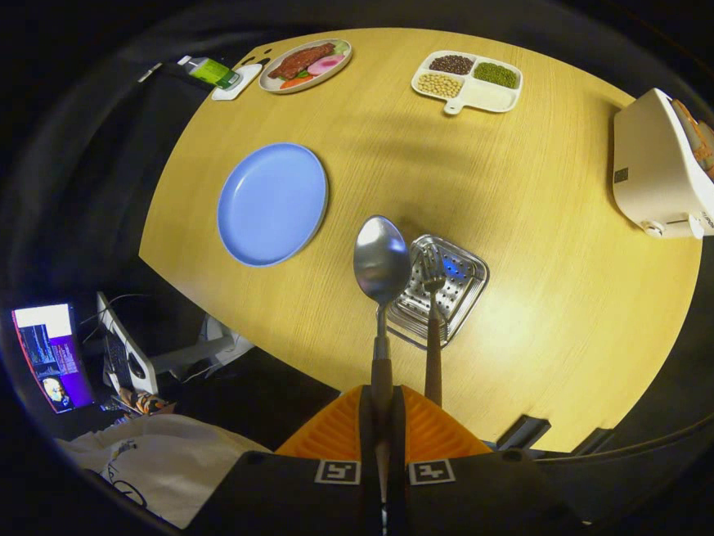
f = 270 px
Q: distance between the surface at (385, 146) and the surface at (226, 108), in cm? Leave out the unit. 44.9
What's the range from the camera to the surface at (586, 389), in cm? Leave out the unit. 22.4
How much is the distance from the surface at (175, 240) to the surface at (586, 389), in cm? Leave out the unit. 80.1
